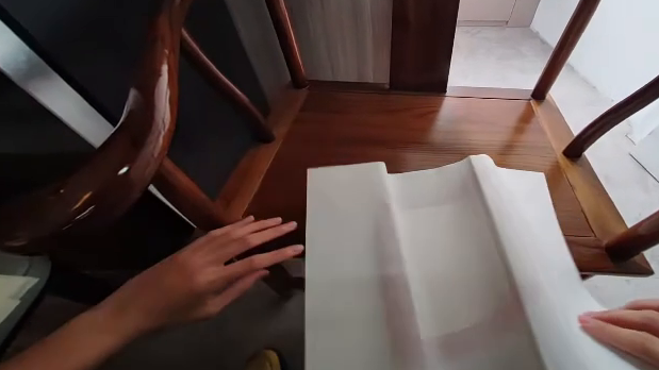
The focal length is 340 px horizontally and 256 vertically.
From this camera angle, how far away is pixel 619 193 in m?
1.09

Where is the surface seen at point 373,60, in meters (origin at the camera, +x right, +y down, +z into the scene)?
(0.096, -0.382, 0.728)

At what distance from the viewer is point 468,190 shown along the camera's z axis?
475 mm

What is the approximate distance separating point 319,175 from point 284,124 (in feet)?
0.66

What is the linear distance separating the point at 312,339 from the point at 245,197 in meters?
0.25

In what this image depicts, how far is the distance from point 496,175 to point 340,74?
507mm

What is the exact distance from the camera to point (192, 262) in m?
0.40

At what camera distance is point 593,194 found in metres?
0.47

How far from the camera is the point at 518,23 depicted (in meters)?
1.71

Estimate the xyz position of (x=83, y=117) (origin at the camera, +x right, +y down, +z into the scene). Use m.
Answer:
(-0.264, -0.102, 0.410)

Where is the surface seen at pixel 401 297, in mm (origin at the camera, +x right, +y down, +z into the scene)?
(77, 146, 392)

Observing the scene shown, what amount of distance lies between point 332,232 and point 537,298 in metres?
0.23

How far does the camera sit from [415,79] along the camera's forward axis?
63.1cm

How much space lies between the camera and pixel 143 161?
31.2 centimetres

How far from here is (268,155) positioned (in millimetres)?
590

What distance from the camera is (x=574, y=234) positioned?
17.23 inches
